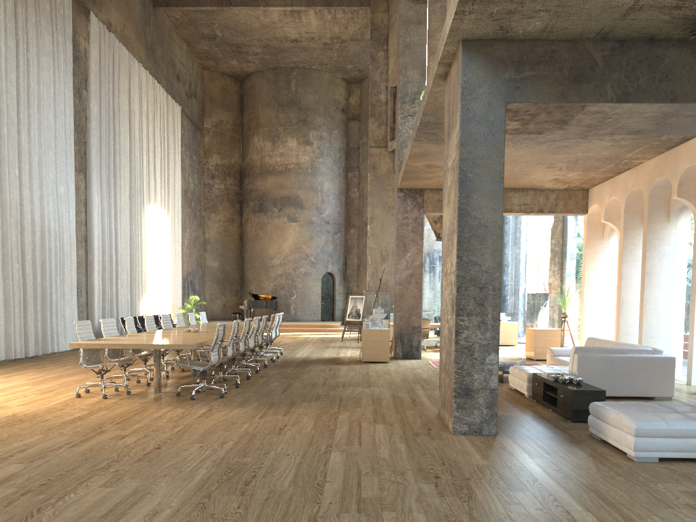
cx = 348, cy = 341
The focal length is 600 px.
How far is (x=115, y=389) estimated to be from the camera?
854 cm

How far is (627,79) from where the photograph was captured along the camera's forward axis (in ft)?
18.8

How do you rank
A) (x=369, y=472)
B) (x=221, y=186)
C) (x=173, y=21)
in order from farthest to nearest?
(x=221, y=186) → (x=173, y=21) → (x=369, y=472)

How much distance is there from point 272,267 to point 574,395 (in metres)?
21.7

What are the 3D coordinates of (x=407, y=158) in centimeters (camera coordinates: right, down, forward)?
(105, -325, 1056)

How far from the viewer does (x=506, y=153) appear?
10125mm

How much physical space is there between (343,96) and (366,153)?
2.85 m

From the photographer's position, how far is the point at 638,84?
5.74 metres

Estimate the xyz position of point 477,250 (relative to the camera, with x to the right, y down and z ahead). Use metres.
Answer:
(1.28, -0.90, 5.88)

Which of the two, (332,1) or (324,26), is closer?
(332,1)

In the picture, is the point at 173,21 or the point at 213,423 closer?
the point at 213,423

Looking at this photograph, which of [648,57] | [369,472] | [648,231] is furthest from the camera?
[648,231]

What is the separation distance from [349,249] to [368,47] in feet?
28.8

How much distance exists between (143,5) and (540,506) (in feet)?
69.5

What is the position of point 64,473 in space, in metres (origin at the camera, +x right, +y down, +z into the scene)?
(-2.16, 1.00, 4.55)

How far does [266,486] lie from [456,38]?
450 cm

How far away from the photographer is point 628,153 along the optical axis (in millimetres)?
10087

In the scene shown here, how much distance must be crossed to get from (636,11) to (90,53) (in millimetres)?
14437

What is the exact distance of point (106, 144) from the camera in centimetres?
1629

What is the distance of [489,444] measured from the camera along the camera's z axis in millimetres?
5621

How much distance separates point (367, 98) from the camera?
27.5 metres

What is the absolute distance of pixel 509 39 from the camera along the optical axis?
574cm

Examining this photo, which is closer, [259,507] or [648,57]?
[259,507]
